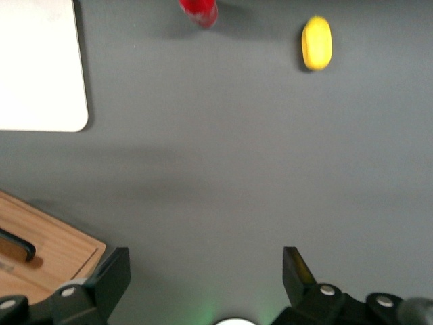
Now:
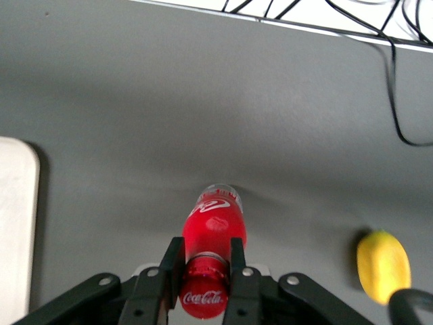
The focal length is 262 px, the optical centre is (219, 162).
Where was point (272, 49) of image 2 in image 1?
out of view
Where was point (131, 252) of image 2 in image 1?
[146, 59]
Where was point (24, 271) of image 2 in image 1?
[79, 80]
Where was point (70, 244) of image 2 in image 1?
[105, 58]
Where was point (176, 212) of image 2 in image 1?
[172, 25]
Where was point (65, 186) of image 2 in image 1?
[94, 14]
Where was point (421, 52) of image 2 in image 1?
out of view
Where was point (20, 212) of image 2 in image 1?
[68, 37]
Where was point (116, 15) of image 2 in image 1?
out of view
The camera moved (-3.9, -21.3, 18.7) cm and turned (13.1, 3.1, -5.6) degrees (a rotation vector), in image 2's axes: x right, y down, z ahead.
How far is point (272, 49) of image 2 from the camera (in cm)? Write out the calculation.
Match in image 1: out of view, so can't triangulate
Depth by eye ≈ 32.0 cm
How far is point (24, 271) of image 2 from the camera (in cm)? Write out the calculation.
Match in image 1: (79, 80)
Lens distortion: small
Without the rotation = (79, 80) rotated by (-13.1, -3.1, 5.6) degrees = (73, 127)
Disparity in y = 127 - 271 = -144 px
Pixels from centre = 127 - 162 = -35 px
Depth = (focal length × move down - pixels from centre × move ahead) / disparity = (262 × (-21.3) - (-35) × 18.7) / (-144) = (-5580.6 - (-654.5)) / (-144) = -4926.1 / (-144) = 34.2 cm
